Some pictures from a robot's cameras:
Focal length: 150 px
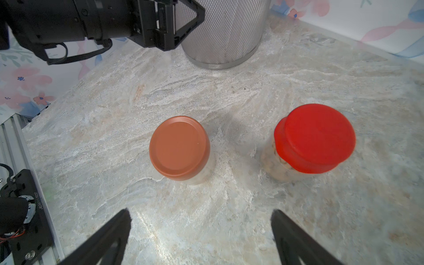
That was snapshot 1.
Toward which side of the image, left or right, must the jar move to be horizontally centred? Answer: left
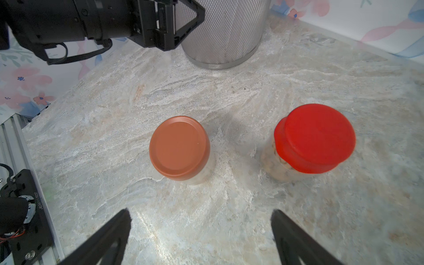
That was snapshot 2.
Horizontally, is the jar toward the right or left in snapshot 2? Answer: right
